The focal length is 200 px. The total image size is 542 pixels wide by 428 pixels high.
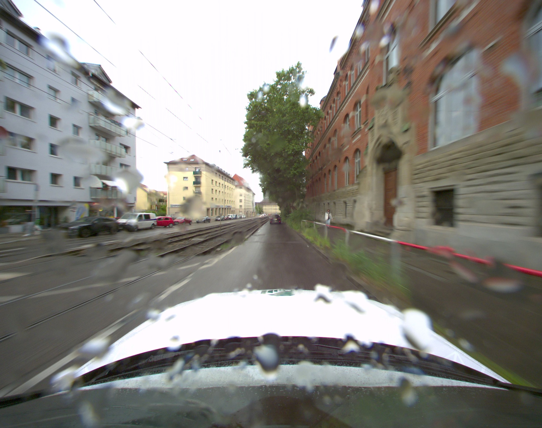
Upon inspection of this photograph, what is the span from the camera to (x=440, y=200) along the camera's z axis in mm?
7229

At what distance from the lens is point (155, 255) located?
8.86 metres

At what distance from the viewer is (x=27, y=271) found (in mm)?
5672

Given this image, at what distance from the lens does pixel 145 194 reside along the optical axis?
65.6 metres

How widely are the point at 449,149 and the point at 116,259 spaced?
38.9ft

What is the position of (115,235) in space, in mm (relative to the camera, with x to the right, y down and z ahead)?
(-14213, 1952, 18060)

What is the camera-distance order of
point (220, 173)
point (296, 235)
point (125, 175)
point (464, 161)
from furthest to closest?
point (220, 173)
point (125, 175)
point (296, 235)
point (464, 161)

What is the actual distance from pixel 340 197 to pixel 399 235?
13563 millimetres

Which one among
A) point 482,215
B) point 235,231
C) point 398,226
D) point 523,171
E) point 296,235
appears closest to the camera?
point 523,171

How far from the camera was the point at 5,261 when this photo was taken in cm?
726

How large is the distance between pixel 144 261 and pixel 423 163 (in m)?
10.7

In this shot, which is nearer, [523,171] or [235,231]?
[523,171]

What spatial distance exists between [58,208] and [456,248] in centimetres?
3169

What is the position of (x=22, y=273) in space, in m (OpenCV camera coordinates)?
(-6.88, 1.64, 5.53)

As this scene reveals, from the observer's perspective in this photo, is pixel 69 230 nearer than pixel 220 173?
Yes

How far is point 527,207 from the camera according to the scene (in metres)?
4.54

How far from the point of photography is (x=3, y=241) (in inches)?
486

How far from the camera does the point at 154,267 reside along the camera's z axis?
19.4 ft

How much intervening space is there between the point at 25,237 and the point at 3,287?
1423 cm

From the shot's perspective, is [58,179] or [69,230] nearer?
[69,230]

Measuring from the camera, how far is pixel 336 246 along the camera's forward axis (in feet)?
20.3

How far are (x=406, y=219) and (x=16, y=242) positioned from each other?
21.6 meters

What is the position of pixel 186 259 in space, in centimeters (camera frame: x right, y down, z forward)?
(-311, 160, 712)
